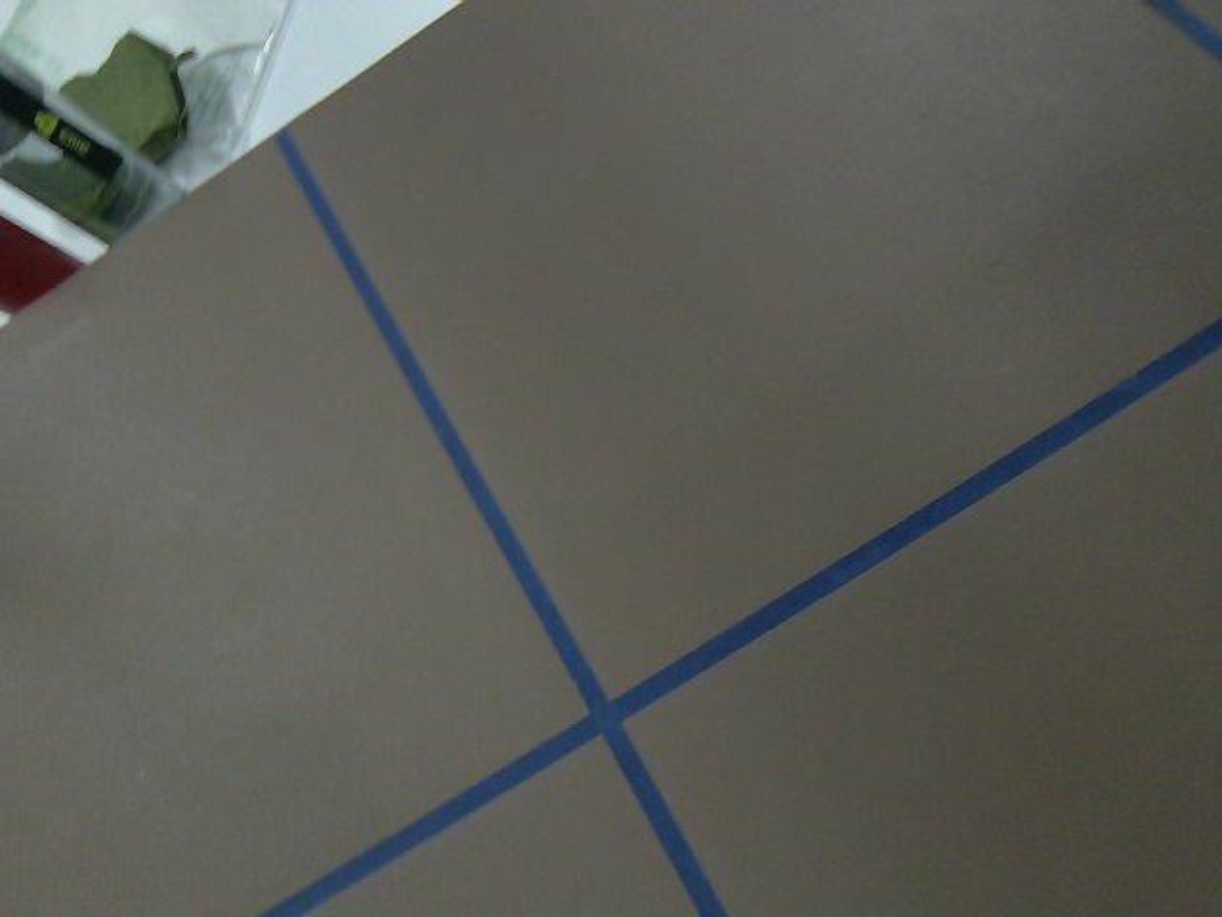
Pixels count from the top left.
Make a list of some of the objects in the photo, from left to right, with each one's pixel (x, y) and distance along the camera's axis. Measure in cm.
- black marker: [20, 104]; 51.6 cm
- red object: [31, 266]; 55.2 cm
- green leaf: [136, 94]; 66.1 cm

